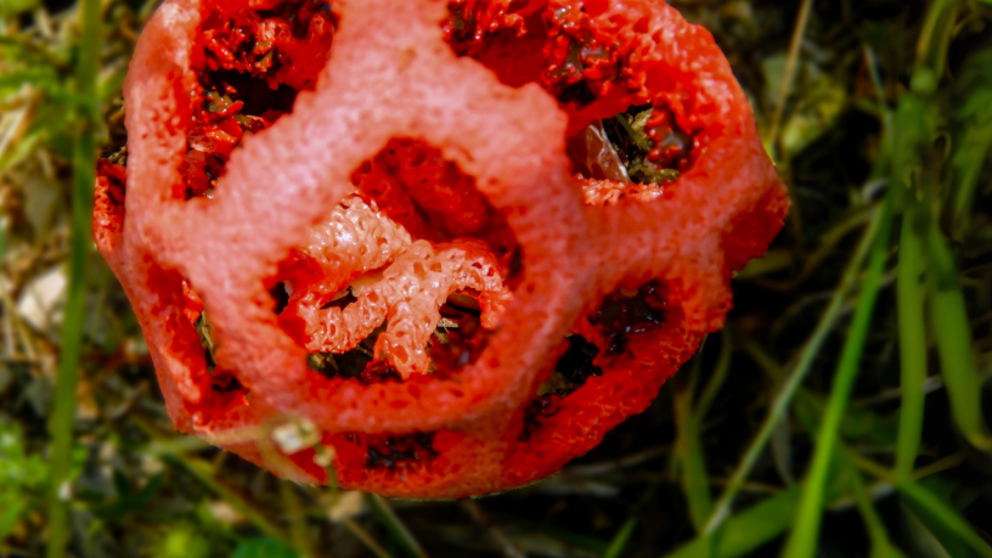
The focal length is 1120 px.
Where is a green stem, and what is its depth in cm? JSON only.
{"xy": [839, 400], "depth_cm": 18.0}
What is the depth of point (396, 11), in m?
0.127
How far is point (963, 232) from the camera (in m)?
0.171
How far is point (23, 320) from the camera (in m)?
0.222
